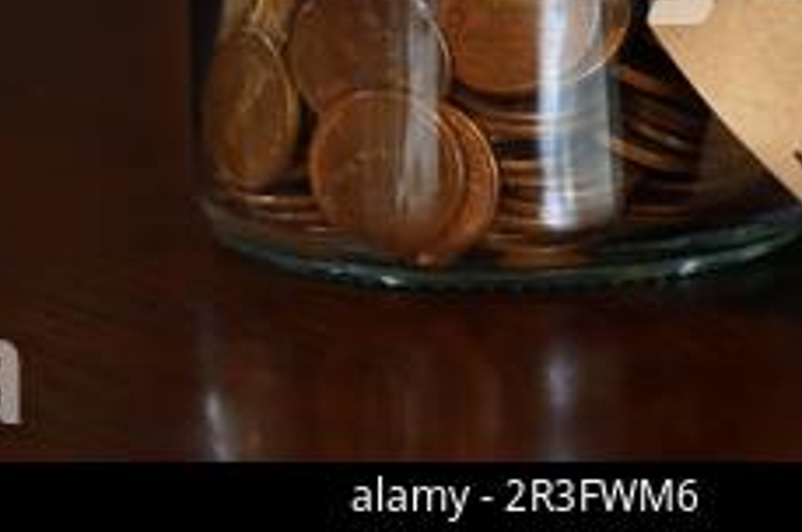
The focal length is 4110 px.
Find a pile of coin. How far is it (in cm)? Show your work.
Location: (467, 124)
Edge pixels: (201, 110), (747, 152)
Size in pixels = √((747 - 201)² + (152 - 110)²) = 548 px
Real size ≈ 5.9 cm
Distance from the camera = focal length · real size / size in pixels = 4110 · 5.9 / 548 = 44.2 cm
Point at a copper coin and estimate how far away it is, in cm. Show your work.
Location: (530, 33)
Edge pixels: (450, 43), (628, 26)
Size in pixels = √((628 - 450)² + (43 - 26)²) = 179 px
Real size ≈ 1.9 cm
Distance from the camera = focal length · real size / size in pixels = 4110 · 1.9 / 179 = 43.6 cm
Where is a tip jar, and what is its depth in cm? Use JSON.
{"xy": [446, 40], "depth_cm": 44.3}
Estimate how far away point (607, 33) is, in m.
0.444
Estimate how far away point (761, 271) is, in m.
0.460
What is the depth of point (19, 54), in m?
0.582
